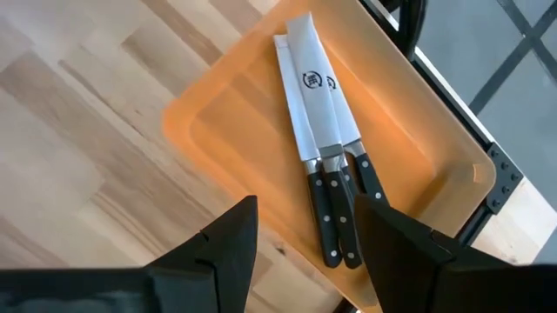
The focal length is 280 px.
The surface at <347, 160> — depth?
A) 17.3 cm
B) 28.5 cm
B)
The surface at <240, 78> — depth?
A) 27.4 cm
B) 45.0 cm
A)
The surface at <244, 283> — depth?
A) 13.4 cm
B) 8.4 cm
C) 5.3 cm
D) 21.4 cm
B)
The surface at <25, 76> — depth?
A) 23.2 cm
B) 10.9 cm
A)
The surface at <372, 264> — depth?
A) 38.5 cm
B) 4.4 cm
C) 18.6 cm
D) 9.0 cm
D)
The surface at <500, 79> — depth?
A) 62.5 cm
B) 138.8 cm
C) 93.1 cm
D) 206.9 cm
B)
